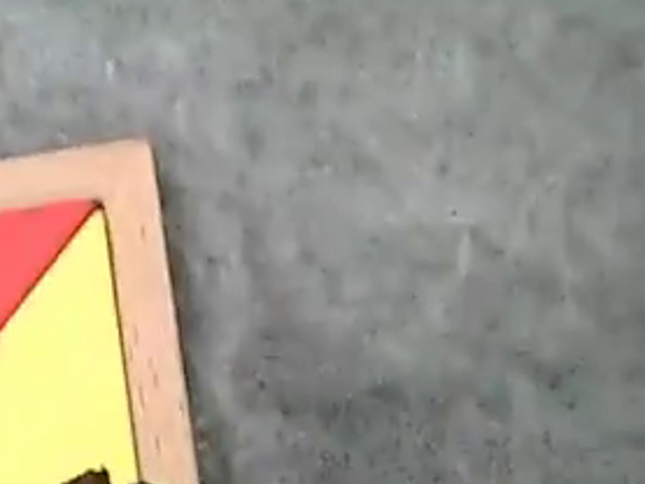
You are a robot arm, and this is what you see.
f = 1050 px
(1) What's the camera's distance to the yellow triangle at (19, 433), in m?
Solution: Depth: 0.164 m.
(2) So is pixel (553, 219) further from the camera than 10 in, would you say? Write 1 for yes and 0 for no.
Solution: 0
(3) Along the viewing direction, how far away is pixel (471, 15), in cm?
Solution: The depth is 19.7 cm.
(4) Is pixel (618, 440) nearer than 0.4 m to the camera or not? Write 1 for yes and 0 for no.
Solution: 1
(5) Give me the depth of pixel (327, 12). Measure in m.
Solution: Somewhere near 0.196 m.
